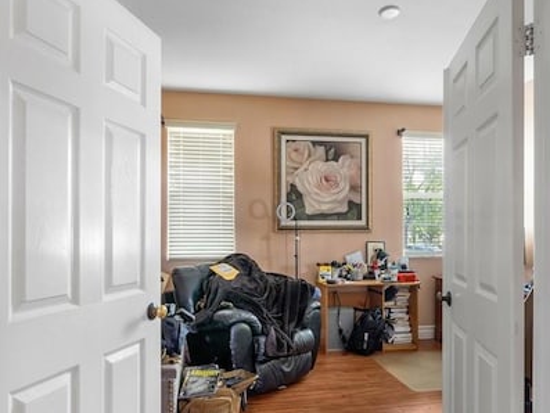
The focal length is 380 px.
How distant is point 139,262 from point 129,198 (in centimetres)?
24

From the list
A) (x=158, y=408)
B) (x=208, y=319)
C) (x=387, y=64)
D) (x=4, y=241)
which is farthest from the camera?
(x=387, y=64)

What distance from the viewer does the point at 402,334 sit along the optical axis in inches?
150

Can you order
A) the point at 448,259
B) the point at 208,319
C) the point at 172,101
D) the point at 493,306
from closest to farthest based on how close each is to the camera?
1. the point at 493,306
2. the point at 448,259
3. the point at 208,319
4. the point at 172,101

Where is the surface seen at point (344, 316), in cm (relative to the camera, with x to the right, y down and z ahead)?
(72, 115, 384)

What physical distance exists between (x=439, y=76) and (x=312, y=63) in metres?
1.23

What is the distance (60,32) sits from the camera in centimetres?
110

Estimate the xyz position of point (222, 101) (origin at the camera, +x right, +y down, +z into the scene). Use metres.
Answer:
(-0.54, -1.06, 3.99)

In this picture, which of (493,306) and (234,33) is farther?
(234,33)

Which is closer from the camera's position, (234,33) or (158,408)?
(158,408)

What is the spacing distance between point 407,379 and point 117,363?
8.18ft

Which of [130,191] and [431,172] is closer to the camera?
[130,191]

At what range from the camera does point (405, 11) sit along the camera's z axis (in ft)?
8.14

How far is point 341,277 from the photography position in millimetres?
3847

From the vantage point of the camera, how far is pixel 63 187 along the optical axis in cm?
108

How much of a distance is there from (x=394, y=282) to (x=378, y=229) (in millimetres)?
655

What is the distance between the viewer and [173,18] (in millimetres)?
2554

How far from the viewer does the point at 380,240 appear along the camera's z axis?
4.16 metres

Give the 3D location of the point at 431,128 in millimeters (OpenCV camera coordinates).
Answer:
(1769, -867, 4345)

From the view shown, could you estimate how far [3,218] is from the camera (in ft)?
3.03

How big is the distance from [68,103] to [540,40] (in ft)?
4.25

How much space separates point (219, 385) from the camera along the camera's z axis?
2.18 m

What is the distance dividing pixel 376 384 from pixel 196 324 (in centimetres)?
147
